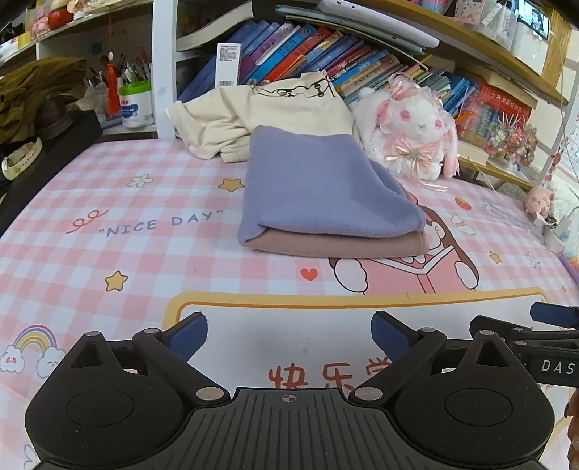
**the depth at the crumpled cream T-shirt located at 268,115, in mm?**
About 418 mm.

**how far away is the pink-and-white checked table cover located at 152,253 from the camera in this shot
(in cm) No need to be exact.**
Roughly 25 cm from the viewpoint.

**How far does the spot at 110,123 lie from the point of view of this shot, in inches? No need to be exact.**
It's 19 in away.

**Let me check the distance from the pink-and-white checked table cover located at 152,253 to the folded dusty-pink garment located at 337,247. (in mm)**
Roughly 188 mm.

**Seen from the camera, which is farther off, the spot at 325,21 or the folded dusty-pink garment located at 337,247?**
I think the spot at 325,21.

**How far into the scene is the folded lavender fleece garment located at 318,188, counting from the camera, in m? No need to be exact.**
I'd estimate 0.28 m.

